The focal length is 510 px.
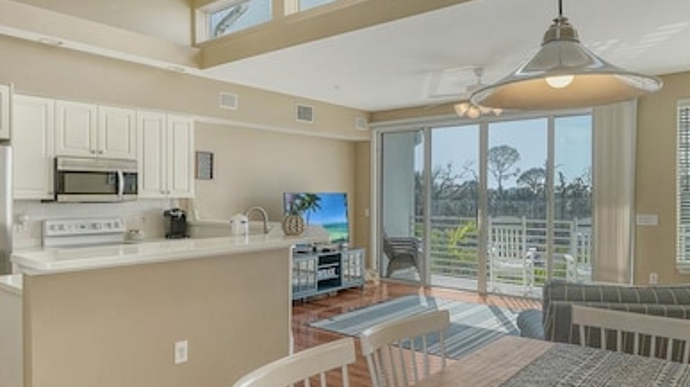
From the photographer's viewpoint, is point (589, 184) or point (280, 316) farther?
point (589, 184)

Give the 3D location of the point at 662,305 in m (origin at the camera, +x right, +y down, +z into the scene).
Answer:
(1.75, 0.62, 2.81)

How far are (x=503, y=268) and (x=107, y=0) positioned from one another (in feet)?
17.5

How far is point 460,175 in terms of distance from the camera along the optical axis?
6998mm

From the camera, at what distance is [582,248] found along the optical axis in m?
5.95

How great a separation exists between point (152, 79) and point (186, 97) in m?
0.38

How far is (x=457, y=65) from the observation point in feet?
16.1

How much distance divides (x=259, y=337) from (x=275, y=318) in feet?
0.59

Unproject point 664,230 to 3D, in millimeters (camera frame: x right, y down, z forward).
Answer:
(3307, 390, 5279)

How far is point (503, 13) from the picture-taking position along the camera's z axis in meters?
3.50

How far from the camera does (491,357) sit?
185 centimetres

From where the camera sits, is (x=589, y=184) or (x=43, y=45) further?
(x=589, y=184)

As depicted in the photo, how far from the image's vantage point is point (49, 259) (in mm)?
2371

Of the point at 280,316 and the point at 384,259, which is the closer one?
the point at 280,316

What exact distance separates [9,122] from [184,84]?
180 cm

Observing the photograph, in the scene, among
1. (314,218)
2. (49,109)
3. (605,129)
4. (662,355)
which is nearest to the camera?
(662,355)

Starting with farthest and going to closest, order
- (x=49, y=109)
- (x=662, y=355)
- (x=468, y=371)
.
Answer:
1. (x=49, y=109)
2. (x=662, y=355)
3. (x=468, y=371)

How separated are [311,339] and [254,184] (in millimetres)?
2469

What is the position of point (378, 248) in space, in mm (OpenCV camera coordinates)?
(514, 841, 7715)

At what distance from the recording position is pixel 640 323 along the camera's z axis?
194 cm

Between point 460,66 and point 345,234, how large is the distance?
3091 mm

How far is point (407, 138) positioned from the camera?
7.57 meters

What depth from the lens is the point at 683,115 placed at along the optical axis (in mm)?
5214
